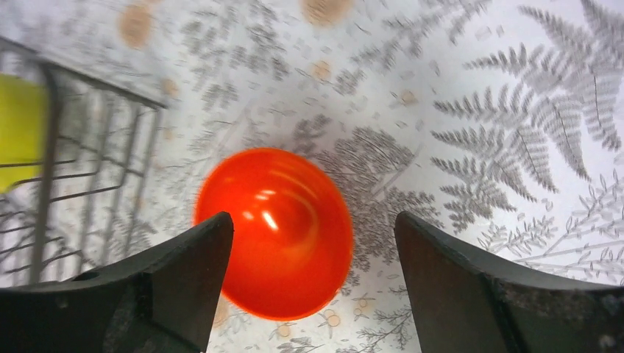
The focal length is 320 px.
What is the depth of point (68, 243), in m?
0.349
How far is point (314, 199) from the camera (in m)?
0.210
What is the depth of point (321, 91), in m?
0.238
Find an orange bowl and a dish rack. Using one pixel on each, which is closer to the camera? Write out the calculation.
Orange bowl: pixel (278, 195), depth: about 22.3 cm
Dish rack: pixel (70, 222), depth: about 34.4 cm
Comparison: 22.3 < 34.4
Answer: orange bowl
